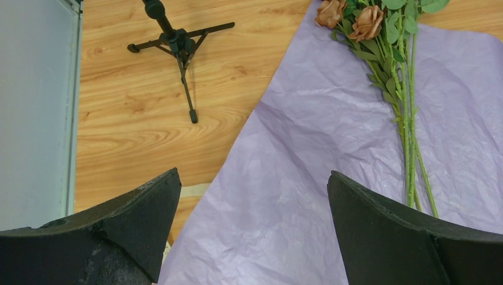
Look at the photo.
(1) if the hand moves 100 mm straight ahead, does it still fall short of the leafy peach rose branch located at (357, 18)
Solution: yes
(2) Determine if the end effector, advanced 60 mm along its pointing direction, would still be short of the lilac paper sheet located at (257, 237).
Solution: no
(3) Tell me which way, left or right, the TCP should go for the leafy peach rose branch located at (357, 18).
Solution: right
(4) Estimate how far the lilac paper sheet located at (257, 237) sits to the left or right of the gripper tips.
Solution: right: 3 mm
